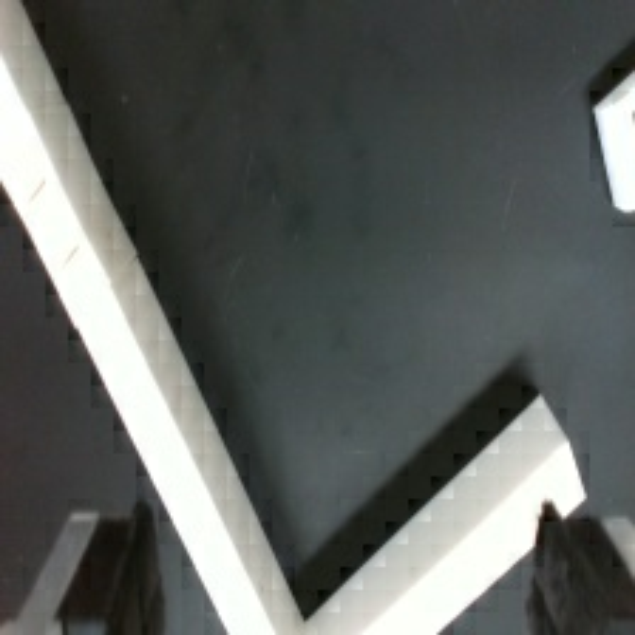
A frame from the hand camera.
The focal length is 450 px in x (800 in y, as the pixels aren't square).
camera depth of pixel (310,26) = 8.1 in
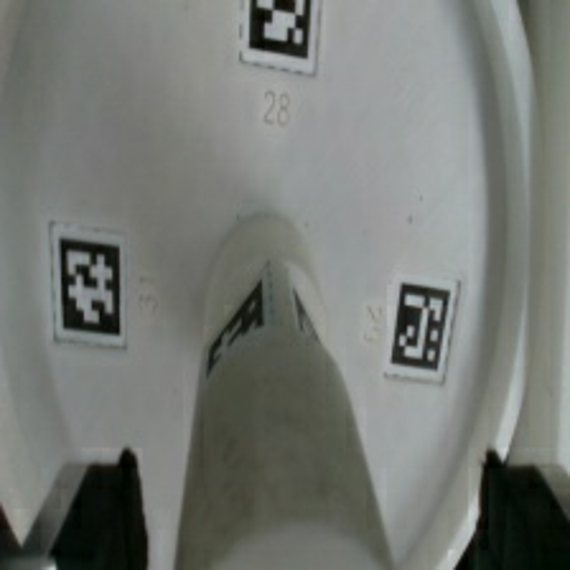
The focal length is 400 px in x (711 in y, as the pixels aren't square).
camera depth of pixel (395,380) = 6.5 in
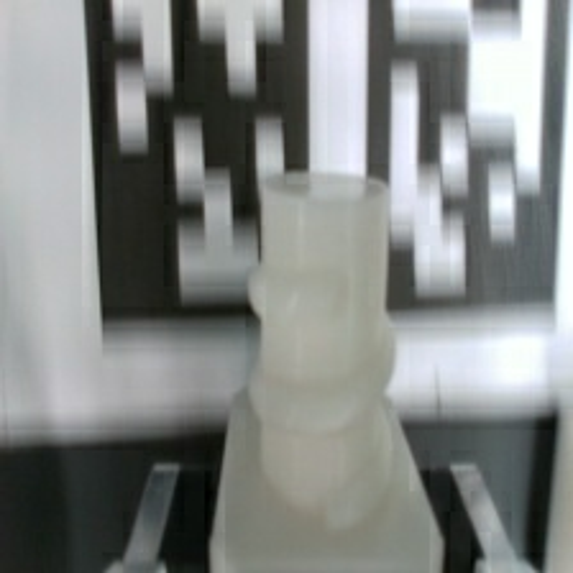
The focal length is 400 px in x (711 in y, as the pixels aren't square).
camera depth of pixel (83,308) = 3.8 in
